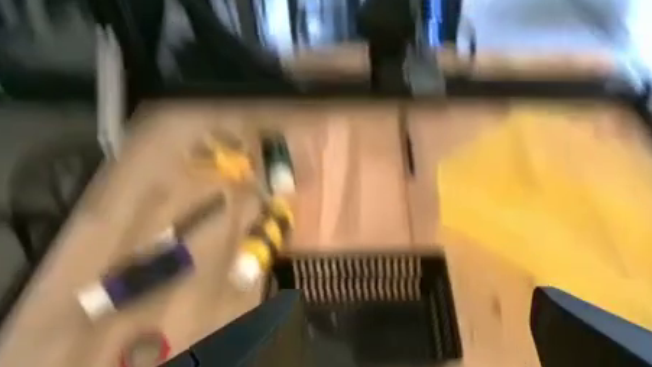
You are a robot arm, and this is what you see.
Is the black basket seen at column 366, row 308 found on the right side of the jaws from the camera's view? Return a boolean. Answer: False
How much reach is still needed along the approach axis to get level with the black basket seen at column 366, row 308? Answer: About 28.8 centimeters
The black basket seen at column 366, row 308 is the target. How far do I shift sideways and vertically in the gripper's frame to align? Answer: Left by 2.6 centimeters, down by 16.0 centimeters
